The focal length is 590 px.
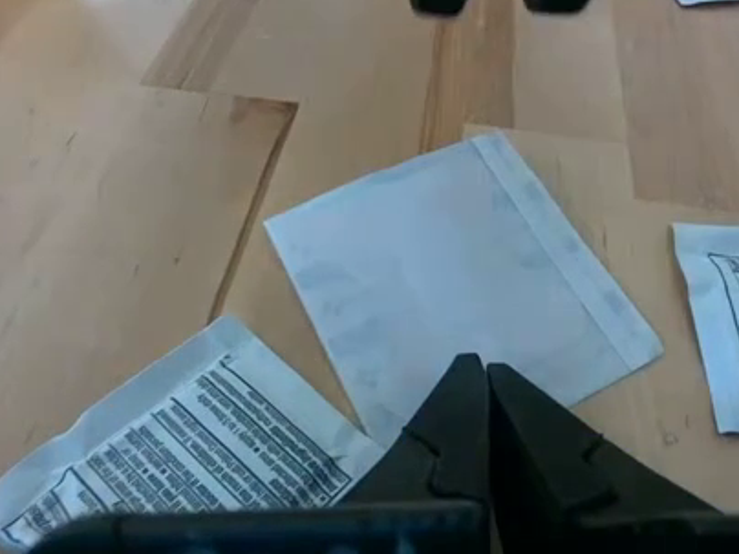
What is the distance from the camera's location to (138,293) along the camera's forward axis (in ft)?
0.395

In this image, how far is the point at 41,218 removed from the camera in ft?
0.430

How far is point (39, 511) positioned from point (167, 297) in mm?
41

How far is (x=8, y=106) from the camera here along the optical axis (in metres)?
0.150

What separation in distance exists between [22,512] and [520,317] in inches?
3.52

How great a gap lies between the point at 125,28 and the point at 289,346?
0.350ft

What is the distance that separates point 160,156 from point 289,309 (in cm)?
5.1

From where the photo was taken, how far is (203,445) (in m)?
0.103

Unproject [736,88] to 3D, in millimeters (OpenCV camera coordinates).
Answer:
(98, -50, 148)

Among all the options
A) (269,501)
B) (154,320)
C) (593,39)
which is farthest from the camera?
(593,39)

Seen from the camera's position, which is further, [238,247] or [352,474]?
[238,247]

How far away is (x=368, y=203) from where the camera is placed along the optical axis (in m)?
0.130

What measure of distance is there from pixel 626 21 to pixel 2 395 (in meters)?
0.175

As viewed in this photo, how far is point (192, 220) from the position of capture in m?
0.129

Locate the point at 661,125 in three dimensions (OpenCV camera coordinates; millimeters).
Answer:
(73, -38, 141)

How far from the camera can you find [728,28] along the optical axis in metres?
0.161

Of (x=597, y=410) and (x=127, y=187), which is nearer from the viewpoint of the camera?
(x=597, y=410)

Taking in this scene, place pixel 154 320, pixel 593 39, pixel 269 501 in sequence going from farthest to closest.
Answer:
1. pixel 593 39
2. pixel 154 320
3. pixel 269 501

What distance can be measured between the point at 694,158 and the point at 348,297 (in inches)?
3.53

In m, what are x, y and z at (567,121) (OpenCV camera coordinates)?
(0.049, -0.039, 0.143)

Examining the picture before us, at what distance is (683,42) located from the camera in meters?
0.158

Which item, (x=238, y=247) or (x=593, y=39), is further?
(x=593, y=39)

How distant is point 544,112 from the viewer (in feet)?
0.474
